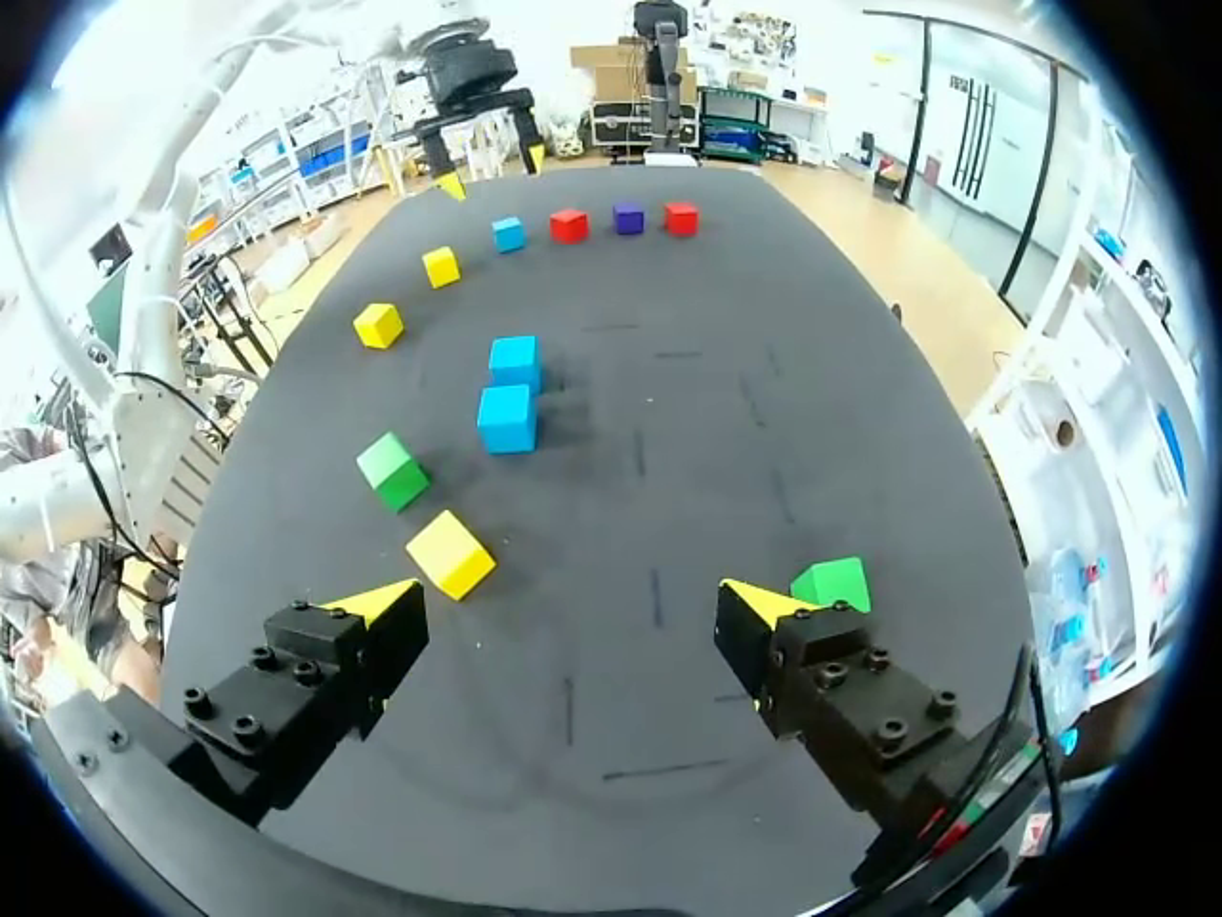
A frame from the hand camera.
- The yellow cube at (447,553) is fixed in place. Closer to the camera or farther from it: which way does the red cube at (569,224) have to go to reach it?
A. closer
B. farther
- A
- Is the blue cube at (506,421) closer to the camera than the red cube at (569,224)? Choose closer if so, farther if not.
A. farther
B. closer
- B
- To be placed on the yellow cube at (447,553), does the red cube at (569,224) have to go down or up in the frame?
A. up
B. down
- B
